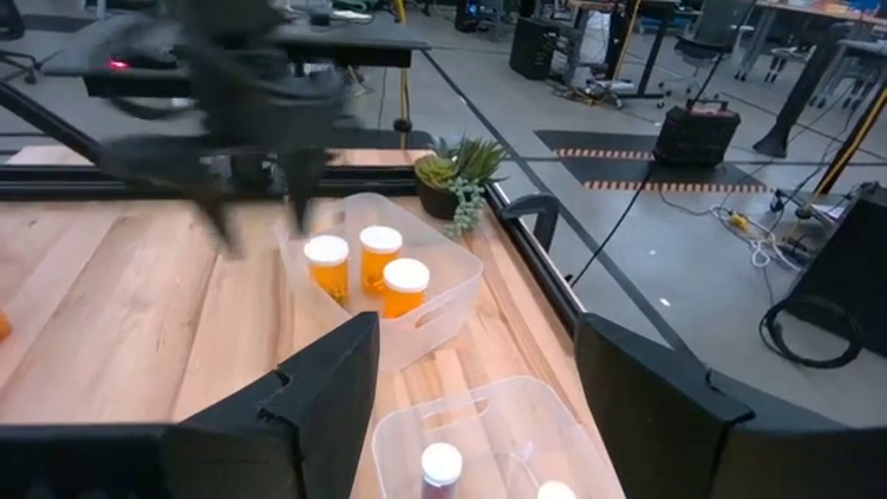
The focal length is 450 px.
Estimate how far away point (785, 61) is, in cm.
505.7
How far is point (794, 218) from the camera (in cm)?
260.6
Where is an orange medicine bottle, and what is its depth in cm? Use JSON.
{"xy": [380, 237], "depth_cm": 49.3}
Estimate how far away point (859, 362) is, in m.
1.755
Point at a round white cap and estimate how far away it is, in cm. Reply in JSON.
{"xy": [441, 456], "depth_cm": 29.9}
